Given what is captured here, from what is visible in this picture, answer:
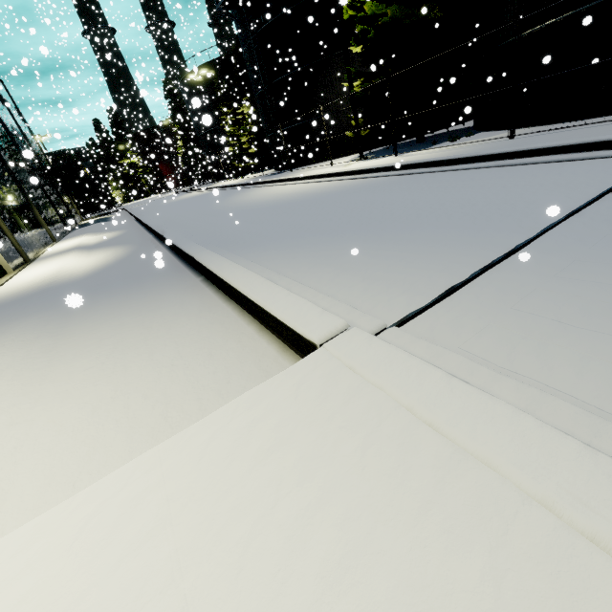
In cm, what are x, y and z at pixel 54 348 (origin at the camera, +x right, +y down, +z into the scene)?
(-395, 67, 480)

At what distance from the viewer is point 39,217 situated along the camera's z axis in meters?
19.3

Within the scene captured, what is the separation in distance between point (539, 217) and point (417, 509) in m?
4.44

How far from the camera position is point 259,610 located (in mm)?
1074

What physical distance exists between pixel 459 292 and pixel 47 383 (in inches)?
195

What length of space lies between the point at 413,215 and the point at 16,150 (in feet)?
103

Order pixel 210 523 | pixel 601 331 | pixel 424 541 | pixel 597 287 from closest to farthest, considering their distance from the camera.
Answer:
1. pixel 424 541
2. pixel 210 523
3. pixel 601 331
4. pixel 597 287

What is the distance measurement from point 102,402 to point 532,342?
4.01 metres

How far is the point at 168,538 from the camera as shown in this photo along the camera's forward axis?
4.48 feet

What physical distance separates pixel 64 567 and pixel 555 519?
204 cm

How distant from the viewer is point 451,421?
4.90 ft

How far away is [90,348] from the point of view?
14.9 feet

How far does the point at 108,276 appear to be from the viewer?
28.0ft

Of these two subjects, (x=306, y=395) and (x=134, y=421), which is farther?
(x=134, y=421)

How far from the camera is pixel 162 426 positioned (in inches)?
107

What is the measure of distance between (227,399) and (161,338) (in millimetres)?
1982

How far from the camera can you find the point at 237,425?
1855 millimetres

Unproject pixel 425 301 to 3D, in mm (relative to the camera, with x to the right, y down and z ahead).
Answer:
(1185, -43, 3047)

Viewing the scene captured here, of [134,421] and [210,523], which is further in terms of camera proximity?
[134,421]

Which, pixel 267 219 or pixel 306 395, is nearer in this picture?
pixel 306 395

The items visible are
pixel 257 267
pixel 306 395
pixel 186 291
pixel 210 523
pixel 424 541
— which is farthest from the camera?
pixel 186 291

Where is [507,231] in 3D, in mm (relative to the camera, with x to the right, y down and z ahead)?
(2644, -973, 4020)

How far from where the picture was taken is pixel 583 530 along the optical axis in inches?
40.9
